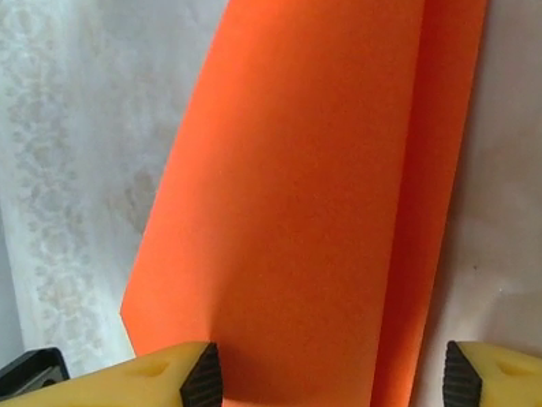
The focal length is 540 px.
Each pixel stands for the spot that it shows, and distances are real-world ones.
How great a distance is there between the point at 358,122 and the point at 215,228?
34mm

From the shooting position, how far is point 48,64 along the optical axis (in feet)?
1.128

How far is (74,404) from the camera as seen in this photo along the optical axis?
0.251ft

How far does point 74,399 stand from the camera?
3.02 inches

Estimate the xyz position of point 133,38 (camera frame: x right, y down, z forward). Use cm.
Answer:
(-5.3, -6.4, 21.2)

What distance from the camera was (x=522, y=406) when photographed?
0.220 ft

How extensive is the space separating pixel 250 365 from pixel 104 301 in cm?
23.8

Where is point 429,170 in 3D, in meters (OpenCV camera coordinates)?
(0.027, -0.006, 0.090)

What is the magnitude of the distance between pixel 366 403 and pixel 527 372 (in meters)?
0.037

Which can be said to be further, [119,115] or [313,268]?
[119,115]

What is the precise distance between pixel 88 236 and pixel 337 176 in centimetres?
26.6

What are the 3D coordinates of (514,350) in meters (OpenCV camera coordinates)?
(0.041, 0.025, 0.088)

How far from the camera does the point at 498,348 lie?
83 mm

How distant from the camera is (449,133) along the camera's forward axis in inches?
3.40

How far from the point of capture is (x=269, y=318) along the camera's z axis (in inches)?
3.98

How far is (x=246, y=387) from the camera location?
10.6cm

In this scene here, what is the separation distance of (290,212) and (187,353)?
2.8cm

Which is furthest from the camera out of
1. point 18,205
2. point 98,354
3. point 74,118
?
point 18,205

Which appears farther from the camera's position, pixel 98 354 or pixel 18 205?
pixel 18 205

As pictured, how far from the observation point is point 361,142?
89 mm

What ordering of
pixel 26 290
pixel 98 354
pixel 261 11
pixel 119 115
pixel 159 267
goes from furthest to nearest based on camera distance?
pixel 26 290, pixel 98 354, pixel 119 115, pixel 159 267, pixel 261 11

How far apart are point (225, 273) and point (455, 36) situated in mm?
59

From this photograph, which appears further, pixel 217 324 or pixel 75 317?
pixel 75 317
